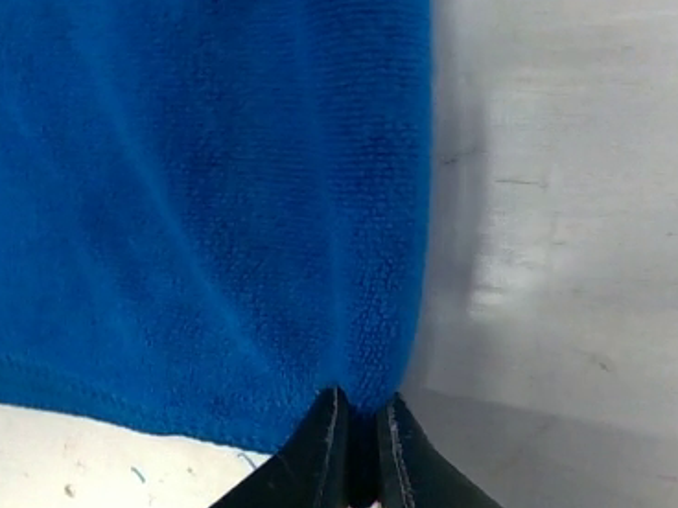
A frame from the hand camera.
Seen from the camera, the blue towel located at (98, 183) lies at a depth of 181mm.
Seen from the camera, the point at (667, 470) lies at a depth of 124mm.
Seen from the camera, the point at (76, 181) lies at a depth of 184mm.
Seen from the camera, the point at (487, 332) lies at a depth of 138mm.
